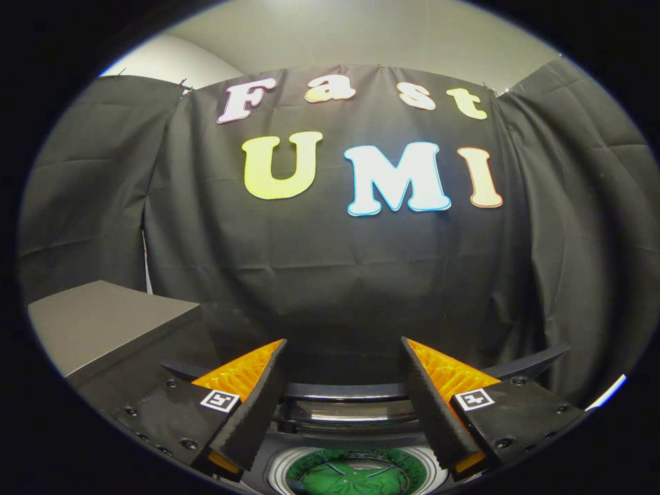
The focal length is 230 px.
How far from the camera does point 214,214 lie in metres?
0.793

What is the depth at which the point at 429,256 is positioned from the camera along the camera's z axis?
0.714m

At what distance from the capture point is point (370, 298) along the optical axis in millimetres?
734

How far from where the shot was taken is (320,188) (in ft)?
2.519

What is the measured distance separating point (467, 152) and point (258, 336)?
3.900 ft

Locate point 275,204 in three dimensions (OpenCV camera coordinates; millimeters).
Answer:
(-200, -179, 789)

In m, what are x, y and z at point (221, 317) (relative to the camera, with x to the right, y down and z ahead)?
(-0.449, 0.316, 0.800)

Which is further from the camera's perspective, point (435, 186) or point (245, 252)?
point (245, 252)

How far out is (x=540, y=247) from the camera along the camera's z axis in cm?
52.0

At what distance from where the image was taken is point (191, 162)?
0.782m

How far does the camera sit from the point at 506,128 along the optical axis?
2.227 ft

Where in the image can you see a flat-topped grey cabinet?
(102, 323)

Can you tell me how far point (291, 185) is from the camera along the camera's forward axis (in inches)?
30.86

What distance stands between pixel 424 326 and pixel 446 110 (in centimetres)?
106.1

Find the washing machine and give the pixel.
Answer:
(353, 441)

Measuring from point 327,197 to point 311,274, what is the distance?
1.014ft

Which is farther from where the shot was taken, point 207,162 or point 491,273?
point 207,162

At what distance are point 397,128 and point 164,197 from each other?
1.011 meters
